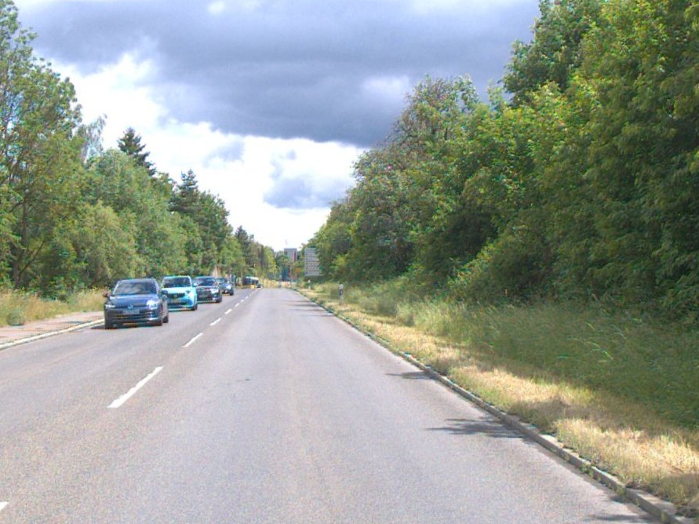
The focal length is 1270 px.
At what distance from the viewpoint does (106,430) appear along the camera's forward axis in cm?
1231

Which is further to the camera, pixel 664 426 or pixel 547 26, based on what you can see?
pixel 547 26

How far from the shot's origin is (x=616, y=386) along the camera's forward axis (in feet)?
56.1

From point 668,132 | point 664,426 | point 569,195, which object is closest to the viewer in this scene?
point 664,426

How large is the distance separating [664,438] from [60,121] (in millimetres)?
55368

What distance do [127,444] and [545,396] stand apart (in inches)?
208

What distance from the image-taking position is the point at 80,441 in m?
11.6

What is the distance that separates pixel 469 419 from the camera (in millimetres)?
13733

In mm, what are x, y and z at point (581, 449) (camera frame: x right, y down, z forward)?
(1969, 1523, 10816)

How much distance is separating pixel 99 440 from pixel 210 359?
37.0ft

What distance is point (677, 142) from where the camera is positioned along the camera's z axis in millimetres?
20811

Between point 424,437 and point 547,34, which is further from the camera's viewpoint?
point 547,34

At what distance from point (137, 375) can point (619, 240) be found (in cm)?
950

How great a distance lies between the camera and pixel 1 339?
3172 cm

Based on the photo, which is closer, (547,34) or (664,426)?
(664,426)

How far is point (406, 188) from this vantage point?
57.3m

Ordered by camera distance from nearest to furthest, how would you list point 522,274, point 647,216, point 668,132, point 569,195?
point 668,132 → point 647,216 → point 569,195 → point 522,274

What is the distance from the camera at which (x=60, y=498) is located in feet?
28.2

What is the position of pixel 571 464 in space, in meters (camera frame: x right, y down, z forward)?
(1.85, 1.61, 10.59)

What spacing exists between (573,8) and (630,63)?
29.6 meters

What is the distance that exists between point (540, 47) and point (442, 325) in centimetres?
1978

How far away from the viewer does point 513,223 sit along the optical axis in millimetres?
38118

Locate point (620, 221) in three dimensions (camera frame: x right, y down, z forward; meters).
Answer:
(4.90, -0.69, 23.14)
